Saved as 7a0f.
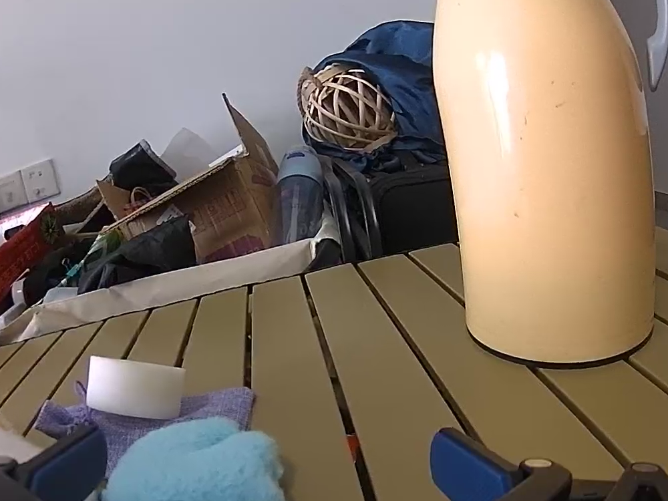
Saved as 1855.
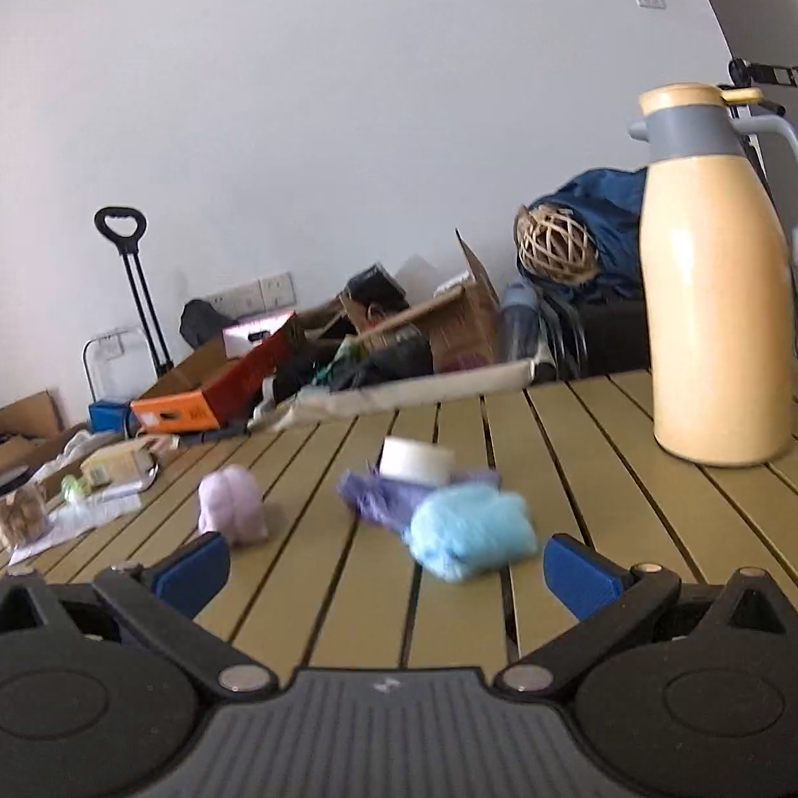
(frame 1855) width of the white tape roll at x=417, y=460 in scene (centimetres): 3.4
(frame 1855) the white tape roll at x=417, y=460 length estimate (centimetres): 6.2
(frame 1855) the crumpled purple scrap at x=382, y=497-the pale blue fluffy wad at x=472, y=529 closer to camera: pale blue fluffy wad
